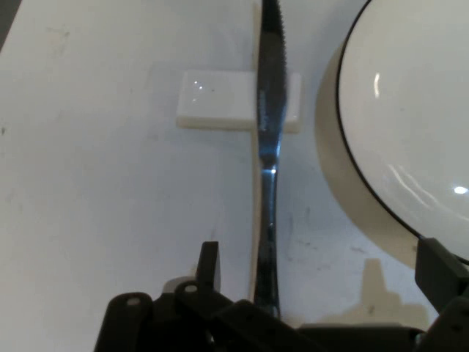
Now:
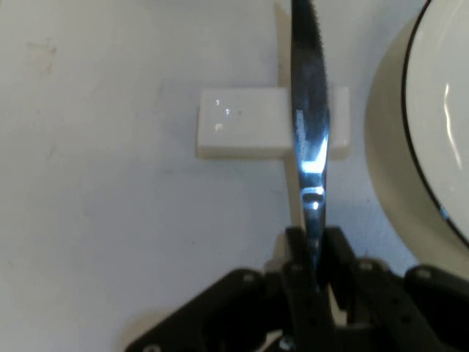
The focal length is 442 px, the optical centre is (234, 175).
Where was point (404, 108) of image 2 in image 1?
[342, 90]
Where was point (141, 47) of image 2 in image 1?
[138, 34]
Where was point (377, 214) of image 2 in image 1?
[320, 179]
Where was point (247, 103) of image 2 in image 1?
[220, 83]
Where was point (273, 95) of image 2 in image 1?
[243, 78]
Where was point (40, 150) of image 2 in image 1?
[50, 115]
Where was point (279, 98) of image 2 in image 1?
[248, 80]
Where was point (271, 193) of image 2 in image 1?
[235, 158]
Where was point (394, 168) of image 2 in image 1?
[338, 143]
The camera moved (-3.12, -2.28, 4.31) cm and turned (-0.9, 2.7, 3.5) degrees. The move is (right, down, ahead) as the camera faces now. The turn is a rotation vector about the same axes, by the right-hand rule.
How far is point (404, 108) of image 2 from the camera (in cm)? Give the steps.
Match in image 1: (342, 90)
Lens distortion: small
Corrected for the turn = (342, 90) rotated by (0.9, -2.7, -3.5) degrees = (315, 78)
Shift in x = 315 − 404 = -89 px
Pixels from centre = 315 − 234 = 81 px
Depth = (focal length × move right − pixels from centre × move ahead) ÷ shift = (442 × (-3.12) − 81 × 4.31) ÷ (-89) = (-1379.04 − 349.11) ÷ (-89) = -1728.15 ÷ (-89) = 19.4 cm
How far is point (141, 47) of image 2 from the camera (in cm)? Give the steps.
Match in image 1: (138, 34)
Lens distortion: small
Corrected for the turn = (138, 34) rotated by (0.9, -2.7, -3.5) degrees = (107, 31)
Shift in x = 107 − 141 = -34 px
Pixels from centre = 107 − 234 = -127 px
Depth = (focal length × move right − pixels from centre × move ahead) ÷ shift = (442 × (-3.12) − (-127) × 4.31) ÷ (-34) = (-1379.04 − (-547.37)) ÷ (-34) = -831.67 ÷ (-34) = 24.5 cm
